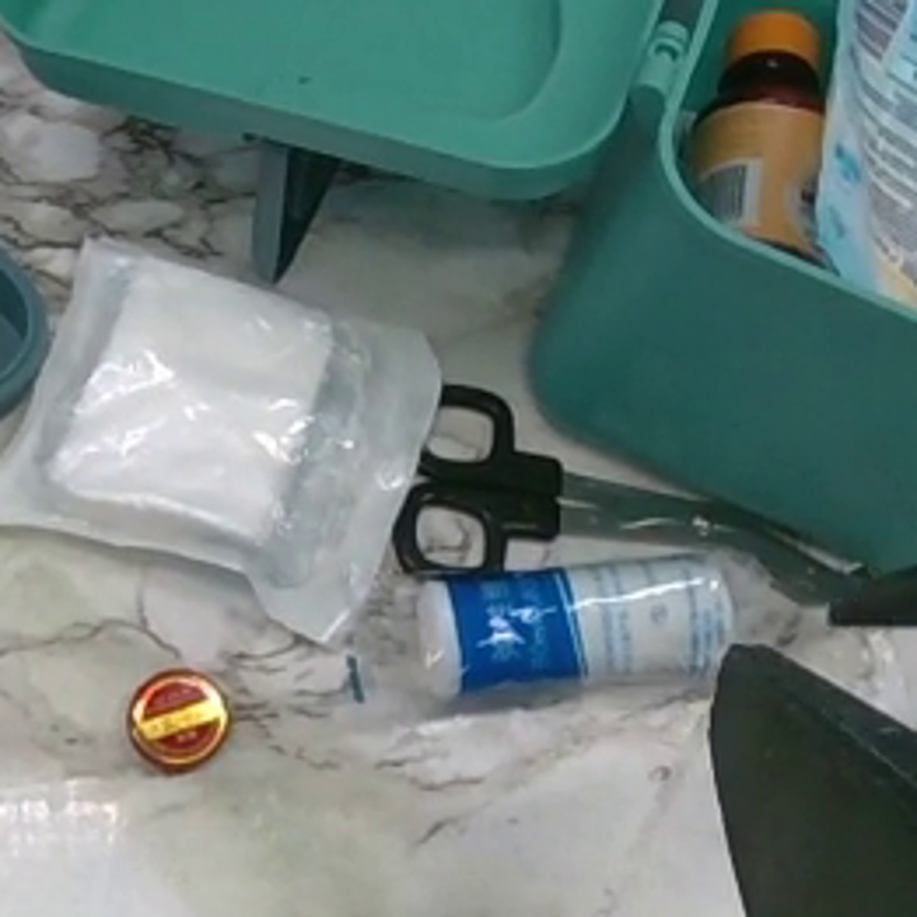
From the image, the width of the small packet near <222, 421> is estimated at 10.5 cm.
The distance from the camera to the brown bottle near <757, 141> comes out to 38.8 cm.
